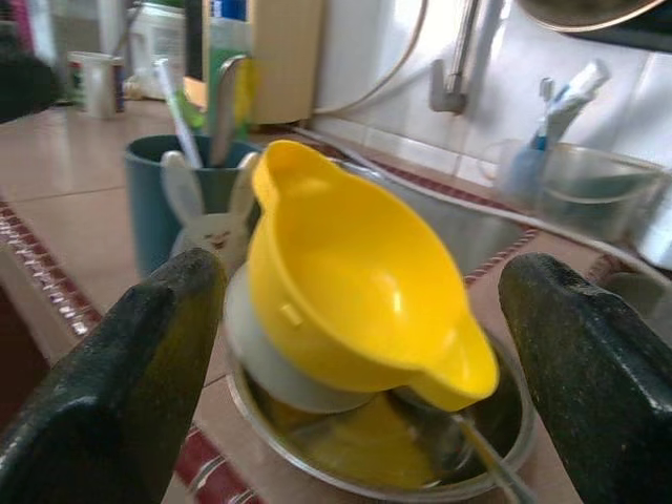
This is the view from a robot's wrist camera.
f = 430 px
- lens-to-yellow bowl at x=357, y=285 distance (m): 0.23
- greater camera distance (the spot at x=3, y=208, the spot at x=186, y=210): spot at x=3, y=208
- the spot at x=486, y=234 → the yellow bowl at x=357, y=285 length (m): 0.37
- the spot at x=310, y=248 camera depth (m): 0.23
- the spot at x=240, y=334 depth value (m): 0.20
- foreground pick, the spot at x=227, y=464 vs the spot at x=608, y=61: spot at x=227, y=464
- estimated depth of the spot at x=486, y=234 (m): 0.55
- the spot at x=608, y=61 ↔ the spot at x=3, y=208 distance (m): 0.66
